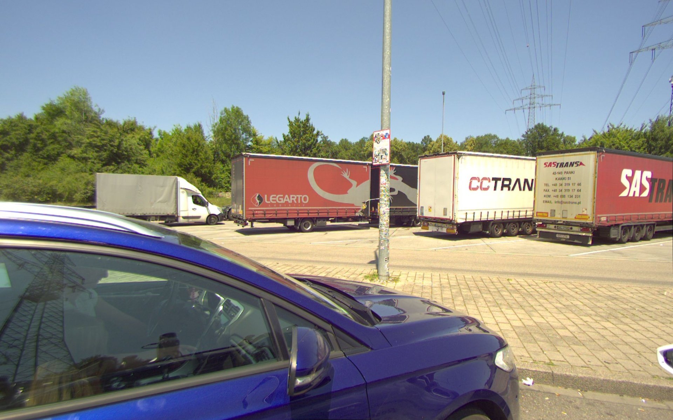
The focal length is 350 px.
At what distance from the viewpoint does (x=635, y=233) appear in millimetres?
16968

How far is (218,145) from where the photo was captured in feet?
137

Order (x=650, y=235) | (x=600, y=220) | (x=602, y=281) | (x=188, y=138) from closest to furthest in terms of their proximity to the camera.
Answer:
(x=602, y=281), (x=600, y=220), (x=650, y=235), (x=188, y=138)

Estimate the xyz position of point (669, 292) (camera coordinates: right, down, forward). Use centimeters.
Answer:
(557, 130, 582)

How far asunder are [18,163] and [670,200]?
5500 cm

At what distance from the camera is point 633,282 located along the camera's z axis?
7.12 metres

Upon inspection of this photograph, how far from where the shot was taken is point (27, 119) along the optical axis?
4165 centimetres

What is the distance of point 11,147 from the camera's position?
1462 inches

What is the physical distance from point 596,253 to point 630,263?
2456 millimetres

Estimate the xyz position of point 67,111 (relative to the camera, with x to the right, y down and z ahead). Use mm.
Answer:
(-30800, -11030, 39207)

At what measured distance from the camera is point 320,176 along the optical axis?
1943 centimetres

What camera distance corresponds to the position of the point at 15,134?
123ft

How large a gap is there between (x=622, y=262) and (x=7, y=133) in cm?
5242

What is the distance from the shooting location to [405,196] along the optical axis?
73.9 ft

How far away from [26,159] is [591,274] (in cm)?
4836

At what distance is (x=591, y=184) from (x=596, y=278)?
859 cm

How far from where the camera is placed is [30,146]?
124 feet

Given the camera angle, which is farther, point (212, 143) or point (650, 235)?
point (212, 143)

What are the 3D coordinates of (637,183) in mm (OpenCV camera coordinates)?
(14180, -1309, 16425)

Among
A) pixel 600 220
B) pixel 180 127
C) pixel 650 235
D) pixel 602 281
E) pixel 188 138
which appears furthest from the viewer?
pixel 180 127

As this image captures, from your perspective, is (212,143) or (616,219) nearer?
(616,219)

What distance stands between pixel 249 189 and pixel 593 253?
1476cm

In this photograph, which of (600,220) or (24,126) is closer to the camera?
(600,220)
